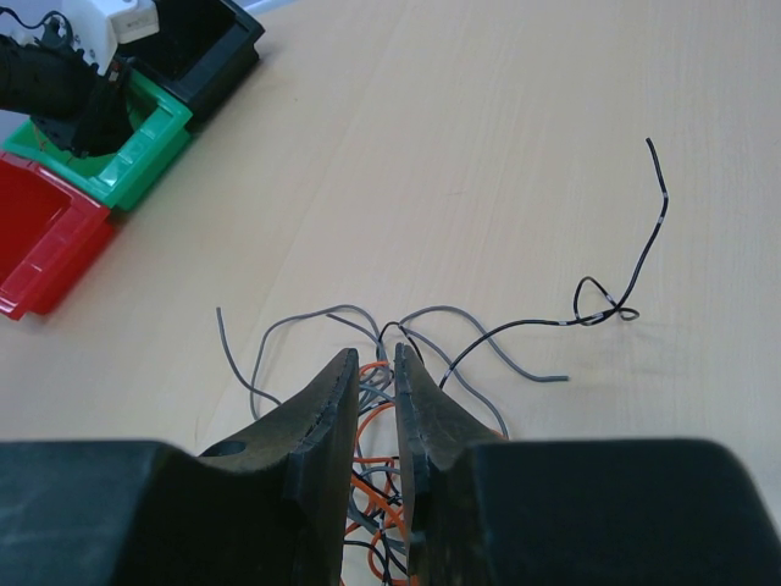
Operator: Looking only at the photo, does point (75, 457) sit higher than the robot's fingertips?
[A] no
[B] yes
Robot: A
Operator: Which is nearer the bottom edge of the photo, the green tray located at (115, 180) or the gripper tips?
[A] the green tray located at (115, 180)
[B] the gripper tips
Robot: B
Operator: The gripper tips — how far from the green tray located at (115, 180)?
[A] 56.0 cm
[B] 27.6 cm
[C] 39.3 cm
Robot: C
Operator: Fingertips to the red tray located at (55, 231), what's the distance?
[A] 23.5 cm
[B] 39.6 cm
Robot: B
